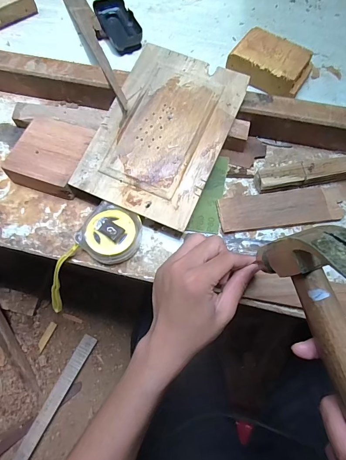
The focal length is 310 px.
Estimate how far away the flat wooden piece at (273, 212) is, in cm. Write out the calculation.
Edge pixels: (219, 217), (336, 202)
Physical size ≈ 14.8 cm
Size in pixels = √((336 − 219)² + (217 − 202)²) = 118 px
Depth = focal length × physical size / size in pixels = 310 × 14.8 / 118 = 38.9 cm
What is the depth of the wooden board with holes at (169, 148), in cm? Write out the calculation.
Edge pixels: (194, 58), (125, 208)
Physical size ≈ 20.5 cm
Size in pixels = √((194 − 125)² + (208 − 58)²) = 165 px
Depth = focal length × physical size / size in pixels = 310 × 20.5 / 165 = 38.5 cm
